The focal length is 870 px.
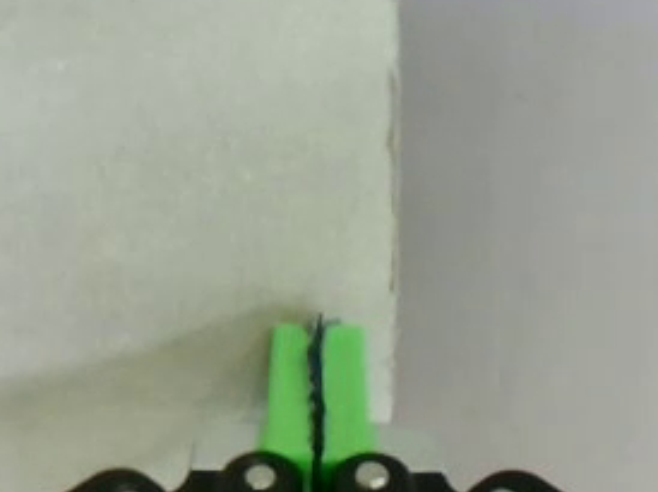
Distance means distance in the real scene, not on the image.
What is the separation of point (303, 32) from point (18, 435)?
89 millimetres

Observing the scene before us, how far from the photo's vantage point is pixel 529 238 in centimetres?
24.1

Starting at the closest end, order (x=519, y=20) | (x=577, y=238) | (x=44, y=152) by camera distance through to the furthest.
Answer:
(x=44, y=152), (x=519, y=20), (x=577, y=238)

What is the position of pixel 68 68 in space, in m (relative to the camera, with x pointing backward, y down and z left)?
(-0.127, -0.027, 0.040)

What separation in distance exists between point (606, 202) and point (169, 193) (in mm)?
146

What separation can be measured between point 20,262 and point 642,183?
0.582 feet

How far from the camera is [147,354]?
15.2 cm

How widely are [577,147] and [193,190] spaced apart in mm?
129

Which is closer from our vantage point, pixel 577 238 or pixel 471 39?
pixel 471 39

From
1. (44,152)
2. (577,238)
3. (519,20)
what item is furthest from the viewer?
(577,238)

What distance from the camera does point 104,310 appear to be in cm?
14.5

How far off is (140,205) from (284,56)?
34 millimetres

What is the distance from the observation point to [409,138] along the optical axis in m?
0.221

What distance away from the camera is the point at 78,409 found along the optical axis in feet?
0.497

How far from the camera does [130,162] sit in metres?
0.136

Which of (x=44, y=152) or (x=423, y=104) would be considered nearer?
(x=44, y=152)

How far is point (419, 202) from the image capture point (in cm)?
23.0

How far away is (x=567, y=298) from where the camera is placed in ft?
0.827

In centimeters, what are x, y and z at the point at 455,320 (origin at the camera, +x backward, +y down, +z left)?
(-24.8, 2.2, -3.7)

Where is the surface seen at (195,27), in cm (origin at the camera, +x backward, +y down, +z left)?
(-13.1, -3.4, 2.1)

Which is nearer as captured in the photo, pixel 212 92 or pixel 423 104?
pixel 212 92

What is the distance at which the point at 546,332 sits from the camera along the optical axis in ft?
0.839
